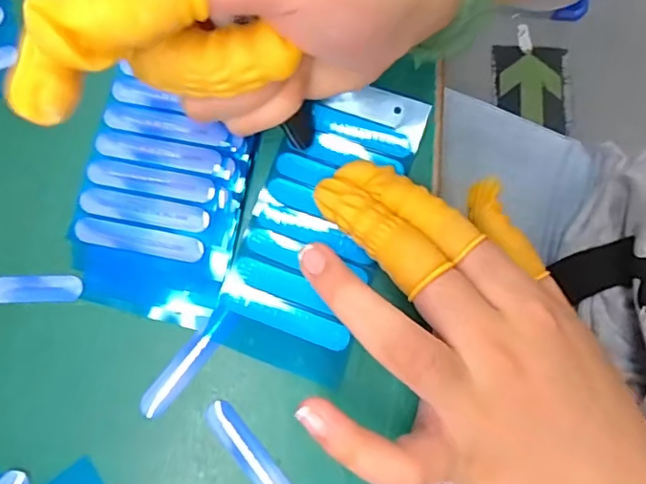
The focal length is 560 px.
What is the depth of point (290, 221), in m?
0.22
